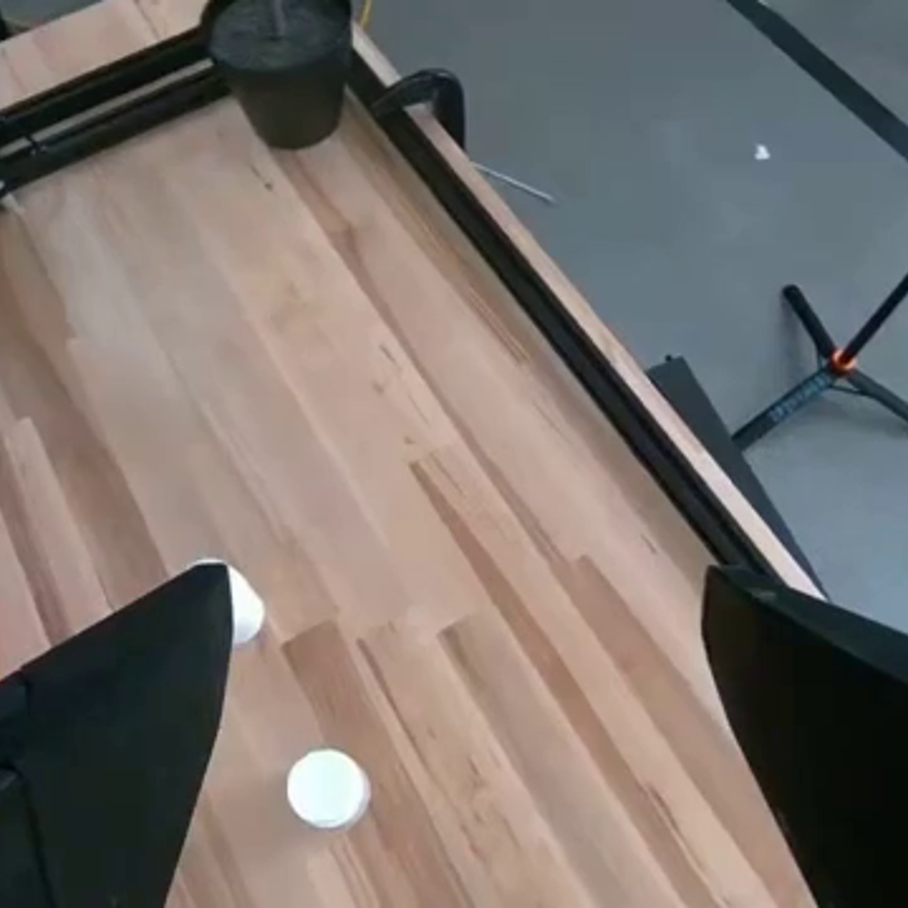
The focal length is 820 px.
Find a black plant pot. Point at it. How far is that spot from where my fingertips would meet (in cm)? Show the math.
Where the fingertips would meet: pixel (483, 593), depth ≈ 10.9 cm
Black plant pot: pixel (283, 71), depth ≈ 62.0 cm
Ahead = object depth - fingertip depth = 62.0 - 10.9 = 51.1 cm
Right of the fingertips ≈ -10.2 cm
Down from the fingertips ≈ -30.9 cm
Distance = sqrt(ahead^2 + right^2 + down^2) = sqrt(51.1^2 + (-10.2)^2 + (-30.9)^2) = 60.6 cm
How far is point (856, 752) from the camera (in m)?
0.077
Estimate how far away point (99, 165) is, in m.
0.712
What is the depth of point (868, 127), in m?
1.809
